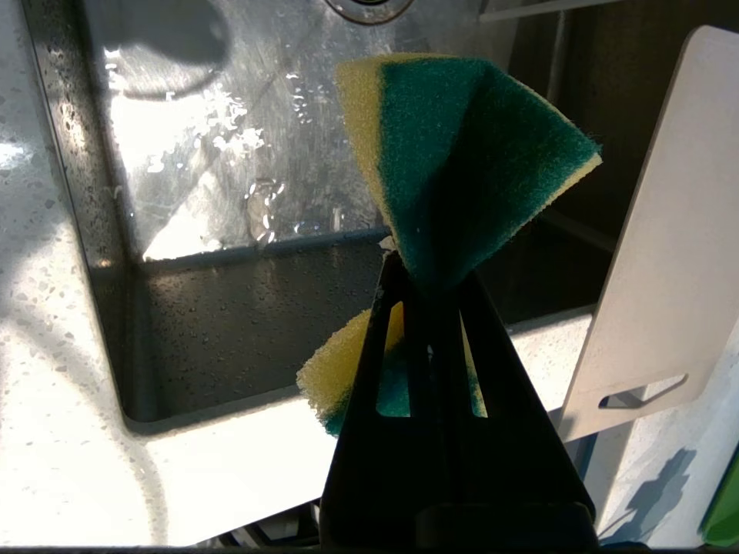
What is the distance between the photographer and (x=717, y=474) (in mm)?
735

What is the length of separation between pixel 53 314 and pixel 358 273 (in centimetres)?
28.4

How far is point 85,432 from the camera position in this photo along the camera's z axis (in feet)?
0.875

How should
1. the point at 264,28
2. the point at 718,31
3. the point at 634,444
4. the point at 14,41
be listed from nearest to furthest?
1. the point at 14,41
2. the point at 718,31
3. the point at 264,28
4. the point at 634,444

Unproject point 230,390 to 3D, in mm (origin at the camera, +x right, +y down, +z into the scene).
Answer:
(-91, 75, 329)

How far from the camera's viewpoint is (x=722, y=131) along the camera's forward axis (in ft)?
1.341

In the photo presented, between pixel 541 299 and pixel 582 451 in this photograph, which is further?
pixel 582 451

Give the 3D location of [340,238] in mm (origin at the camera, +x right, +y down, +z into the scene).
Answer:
(-30, -41, 535)

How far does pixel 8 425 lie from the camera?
247 millimetres

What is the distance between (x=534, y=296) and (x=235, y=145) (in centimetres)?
30.5

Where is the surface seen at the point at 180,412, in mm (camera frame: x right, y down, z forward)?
(-116, 83, 310)

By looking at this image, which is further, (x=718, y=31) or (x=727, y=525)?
(x=727, y=525)

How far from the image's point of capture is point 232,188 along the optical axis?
0.470 meters

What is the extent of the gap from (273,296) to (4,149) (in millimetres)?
251

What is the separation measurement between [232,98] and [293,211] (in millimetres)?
119

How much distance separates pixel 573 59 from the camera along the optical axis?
1.793 ft

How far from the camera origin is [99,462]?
0.908ft

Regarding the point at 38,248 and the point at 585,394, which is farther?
the point at 585,394

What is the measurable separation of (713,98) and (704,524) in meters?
0.734

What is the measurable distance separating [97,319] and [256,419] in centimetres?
11.3

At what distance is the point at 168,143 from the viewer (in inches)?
17.05

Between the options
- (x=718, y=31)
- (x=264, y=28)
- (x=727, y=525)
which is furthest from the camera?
(x=727, y=525)

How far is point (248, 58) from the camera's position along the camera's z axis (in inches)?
17.27
